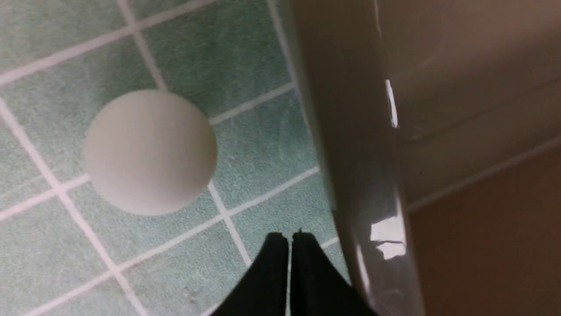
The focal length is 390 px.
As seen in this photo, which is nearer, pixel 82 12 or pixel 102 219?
pixel 82 12

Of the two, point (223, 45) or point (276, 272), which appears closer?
point (276, 272)

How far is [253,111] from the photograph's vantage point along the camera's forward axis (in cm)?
15.1

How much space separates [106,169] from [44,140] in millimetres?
29

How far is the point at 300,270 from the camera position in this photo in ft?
0.300

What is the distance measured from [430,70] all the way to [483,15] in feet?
0.104

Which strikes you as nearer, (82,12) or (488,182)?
(82,12)

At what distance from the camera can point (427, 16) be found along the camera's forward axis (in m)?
0.155

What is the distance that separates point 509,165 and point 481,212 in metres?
0.034

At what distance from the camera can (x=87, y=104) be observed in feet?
0.431

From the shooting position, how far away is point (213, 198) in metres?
0.157

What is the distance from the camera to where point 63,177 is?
0.446 feet

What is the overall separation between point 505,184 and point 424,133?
52mm

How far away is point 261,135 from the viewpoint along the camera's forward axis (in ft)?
0.508

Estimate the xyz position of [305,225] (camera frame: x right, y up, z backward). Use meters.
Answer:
(0.010, -0.028, -0.175)

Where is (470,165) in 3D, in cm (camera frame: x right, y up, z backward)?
(8.9, -0.1, -18.8)

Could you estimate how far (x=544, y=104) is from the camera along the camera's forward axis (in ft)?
0.626

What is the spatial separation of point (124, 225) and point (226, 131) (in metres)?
0.052

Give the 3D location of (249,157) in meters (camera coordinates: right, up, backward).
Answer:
(-0.013, 0.002, -0.156)

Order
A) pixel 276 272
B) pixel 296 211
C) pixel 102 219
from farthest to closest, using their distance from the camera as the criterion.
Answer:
pixel 296 211 > pixel 102 219 > pixel 276 272

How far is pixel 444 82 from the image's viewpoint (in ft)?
0.549

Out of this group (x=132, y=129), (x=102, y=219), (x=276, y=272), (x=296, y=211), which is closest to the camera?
(x=276, y=272)

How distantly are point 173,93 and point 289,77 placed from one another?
0.044 metres
